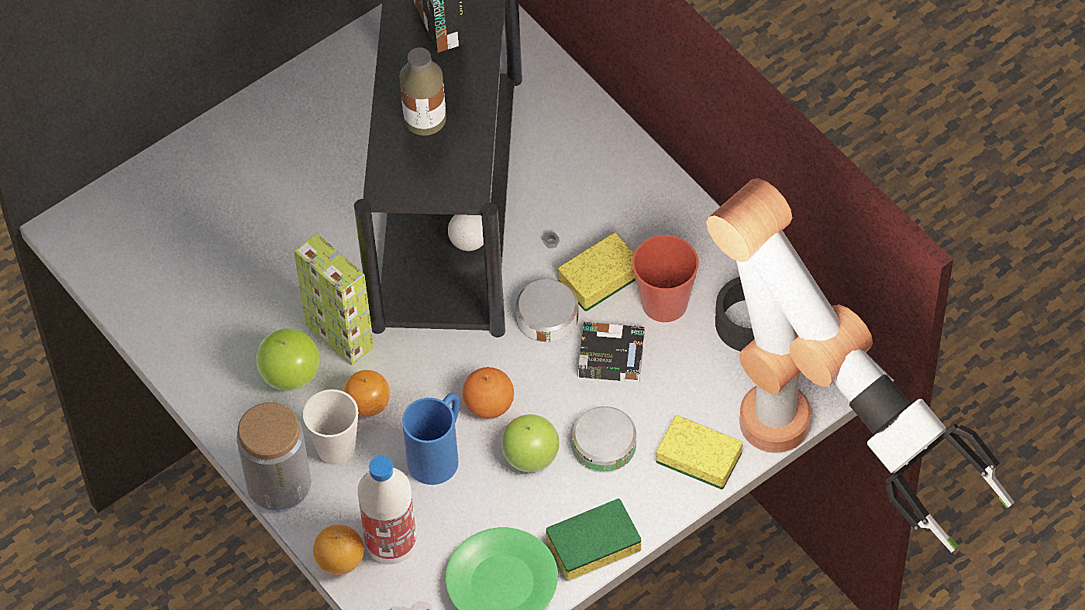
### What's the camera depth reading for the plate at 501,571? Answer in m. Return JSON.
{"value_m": 4.04}

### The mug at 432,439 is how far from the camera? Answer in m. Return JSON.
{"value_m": 4.14}

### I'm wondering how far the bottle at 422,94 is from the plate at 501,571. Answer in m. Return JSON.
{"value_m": 0.63}

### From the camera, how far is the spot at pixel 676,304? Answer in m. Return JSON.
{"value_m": 4.20}

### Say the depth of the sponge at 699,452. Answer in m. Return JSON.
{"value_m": 4.09}

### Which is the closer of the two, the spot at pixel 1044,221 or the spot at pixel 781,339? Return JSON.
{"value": "spot at pixel 781,339"}

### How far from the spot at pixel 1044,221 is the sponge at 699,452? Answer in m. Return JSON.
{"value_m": 1.41}

